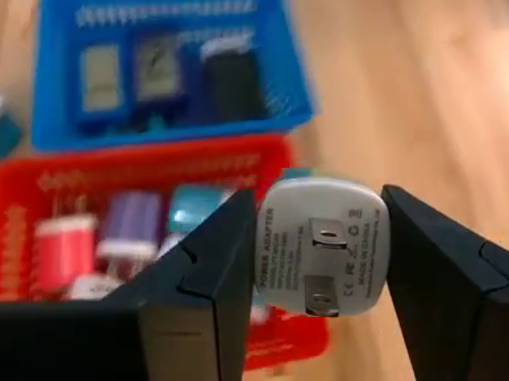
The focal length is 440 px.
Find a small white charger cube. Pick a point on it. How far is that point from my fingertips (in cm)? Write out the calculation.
Where the fingertips would meet: at (326, 211), depth ≈ 10.9 cm
Small white charger cube: at (319, 249), depth ≈ 9.4 cm
Forward = object depth − fingertip depth = 9.4 − 10.9 = -1.5 cm
Right of the fingertips ≈ -0.3 cm
Down from the fingertips ≈ 0.6 cm
Straight-line distance = √(forward² + right² + down²) = √((-1.5)² + (-0.3)² + 0.6²) = 1.6 cm
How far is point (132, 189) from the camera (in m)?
0.251
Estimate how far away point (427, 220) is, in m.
0.085
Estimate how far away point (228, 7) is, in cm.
30.5
